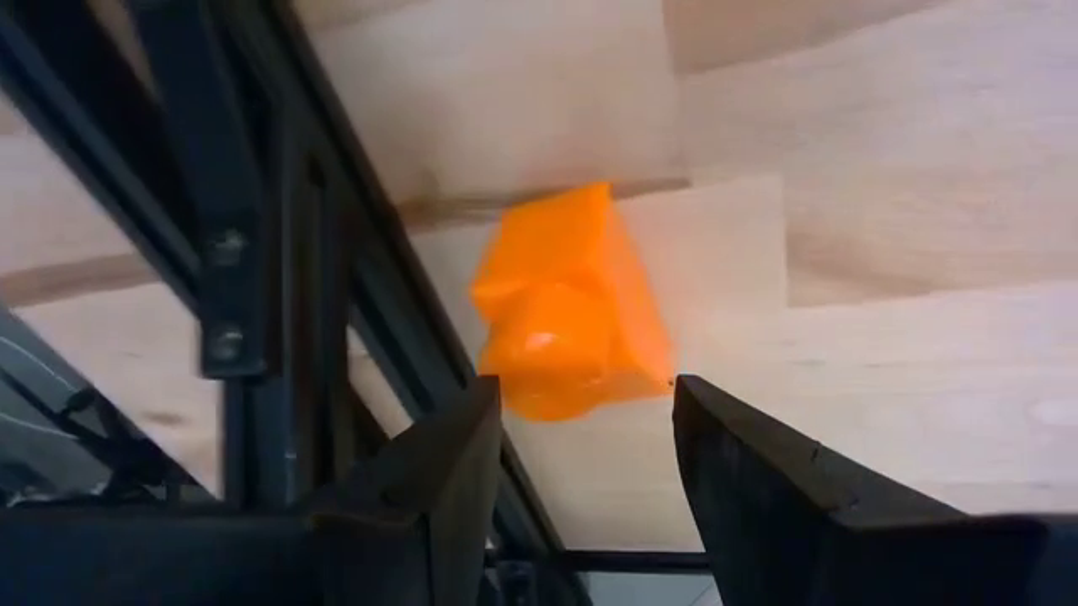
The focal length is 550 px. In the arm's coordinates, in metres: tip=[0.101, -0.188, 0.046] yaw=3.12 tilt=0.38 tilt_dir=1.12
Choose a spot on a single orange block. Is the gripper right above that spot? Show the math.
Single orange block: at (565, 325)
Going straight down, the gripper lands at: (595, 379)
Offset right in the image ≈ -0.008 m
Offset up in the image ≈ 0.009 m
Image right, in the arm's axes = (cos(yaw), sin(yaw)) = (cos(3.12), sin(3.12)) = (-1.000, 0.022)
Image up, in the arm's axes = (-sin(yaw), cos(yaw)) = (-0.022, -1.000)
Move = offset right × image right + offset up × image up = -0.008 × (-1.000, 0.022) + 0.009 × (-0.022, -1.000) = (0.008, -0.009) m
New position = tip + move = (0.101, -0.188) + (0.008, -0.009) = (0.109, -0.197) m
Distance to move = √(0.008² + (-0.009)²) = 0.012 m
Lined up (within 0.02 m)? 0.012 < 0.02, so yes
